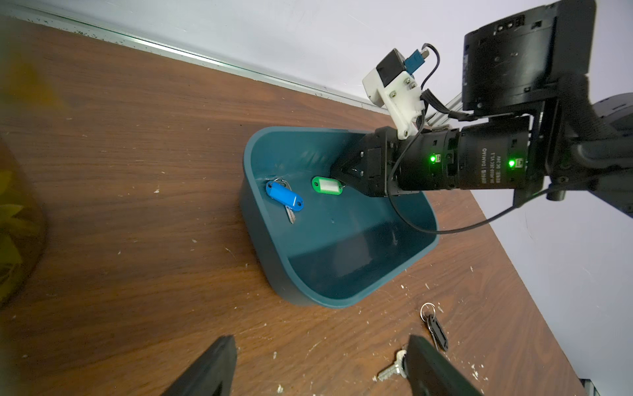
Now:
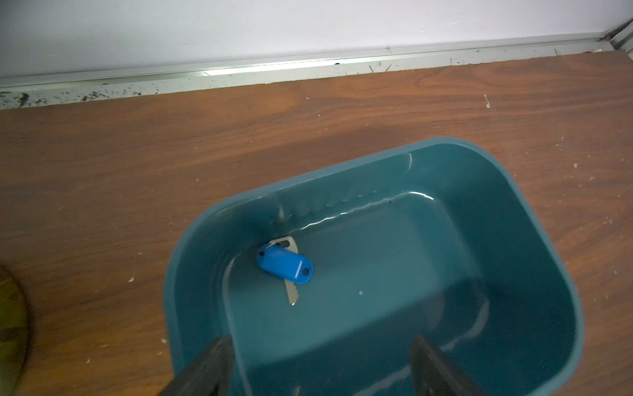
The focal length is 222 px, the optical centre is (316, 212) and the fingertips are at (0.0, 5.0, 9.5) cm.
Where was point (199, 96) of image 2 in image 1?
[200, 70]
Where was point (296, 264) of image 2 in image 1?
[293, 197]
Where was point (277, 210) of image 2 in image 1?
[286, 153]
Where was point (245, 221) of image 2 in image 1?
[268, 154]
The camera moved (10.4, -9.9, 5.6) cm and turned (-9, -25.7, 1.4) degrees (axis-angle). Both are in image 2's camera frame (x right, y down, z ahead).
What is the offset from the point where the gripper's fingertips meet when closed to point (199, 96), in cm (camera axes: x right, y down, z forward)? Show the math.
Same point in image 1: (200, 70)
Lens distortion: small
With the camera's turn undone = (200, 70) rotated by (9, 25.7, -1.4) degrees = (299, 40)
Shift in x = 299 - 199 = 100 px
Pixels from centre = 299 - 316 = -17 px
Depth = (focal length · move right - pixels from centre · move ahead) / shift = (222 · 10.4 - (-17) · 5.6) / 100 = (2308.8 - (-95.2)) / 100 = 2404 / 100 = 24.0 cm
Right of the camera ≈ -12.6 cm
Down from the camera ≈ -11.9 cm
From the fingertips = (right, down, depth) - fingertips = (-12.6, -11.9, 24.0) - (0.0, 5.0, 9.5) = (-12.6, -16.9, 14.5) cm
If I closed now, would that point be between the fingertips? no
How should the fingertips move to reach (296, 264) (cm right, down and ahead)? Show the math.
Same point in image 1: (293, 197)
Lens distortion: small
With the camera's turn undone = (293, 197) rotated by (9, 25.7, -1.4) degrees = (396, 158)
Shift in y = 158 - 264 = -106 px
Pixels from centre = 158 - 212 = -54 px
Depth = (focal length · move down - pixels from centre · move ahead) / shift = (222 · (-9.9) - (-54) · 5.6) / (-106) = (-2197.8 - (-302.4)) / (-106) = -1895.4 / (-106) = 17.9 cm
Right of the camera ≈ -1.6 cm
Down from the camera ≈ 3.8 cm
From the fingertips = (right, down, depth) - fingertips = (-1.6, 3.8, 17.9) - (0.0, 5.0, 9.5) = (-1.6, -1.2, 8.4) cm
If I closed now, would that point be between the fingertips? no
